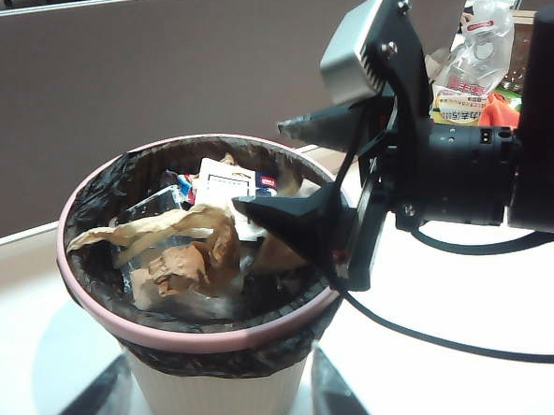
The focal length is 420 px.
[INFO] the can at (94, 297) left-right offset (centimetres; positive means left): 10.8
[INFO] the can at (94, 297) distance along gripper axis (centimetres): 15.8
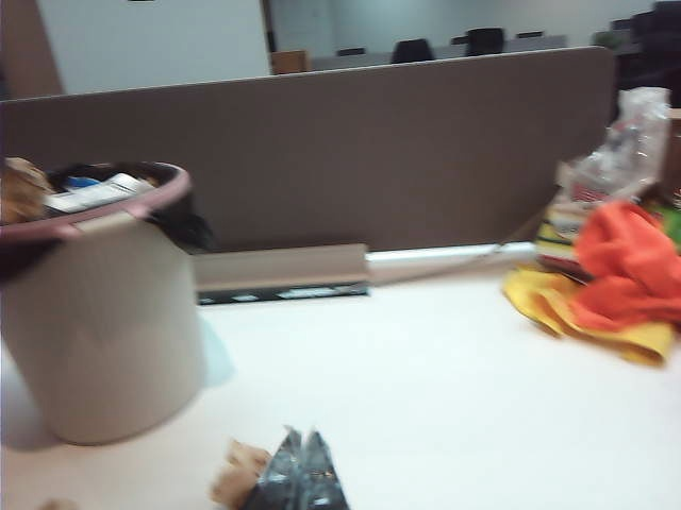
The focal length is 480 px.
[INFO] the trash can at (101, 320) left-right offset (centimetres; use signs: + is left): 23.3
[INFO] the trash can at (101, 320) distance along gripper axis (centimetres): 29.8
